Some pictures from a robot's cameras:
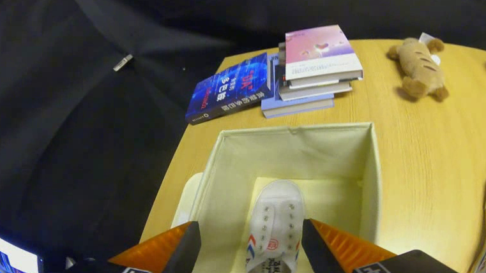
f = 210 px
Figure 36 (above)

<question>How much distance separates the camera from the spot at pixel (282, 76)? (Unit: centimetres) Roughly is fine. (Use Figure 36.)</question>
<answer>47</answer>
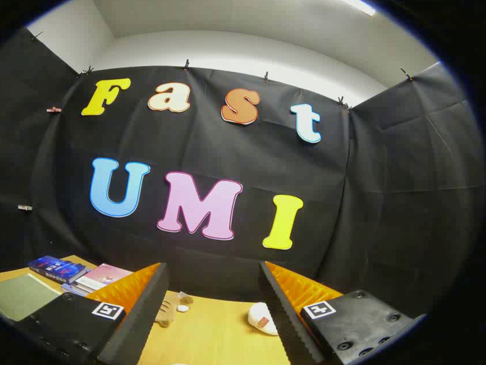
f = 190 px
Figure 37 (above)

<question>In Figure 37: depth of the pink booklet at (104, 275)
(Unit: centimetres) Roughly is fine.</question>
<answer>49</answer>
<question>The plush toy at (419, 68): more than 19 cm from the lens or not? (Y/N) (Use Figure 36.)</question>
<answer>Y.</answer>
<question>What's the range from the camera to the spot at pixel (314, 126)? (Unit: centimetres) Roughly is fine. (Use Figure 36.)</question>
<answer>23</answer>
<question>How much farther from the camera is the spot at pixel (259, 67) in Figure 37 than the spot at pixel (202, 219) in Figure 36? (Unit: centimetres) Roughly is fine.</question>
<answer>91</answer>
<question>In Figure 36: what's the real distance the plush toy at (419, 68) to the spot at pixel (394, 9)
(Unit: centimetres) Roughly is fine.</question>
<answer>34</answer>
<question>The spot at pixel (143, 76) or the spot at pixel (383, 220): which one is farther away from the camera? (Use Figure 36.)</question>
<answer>spot at pixel (143, 76)</answer>
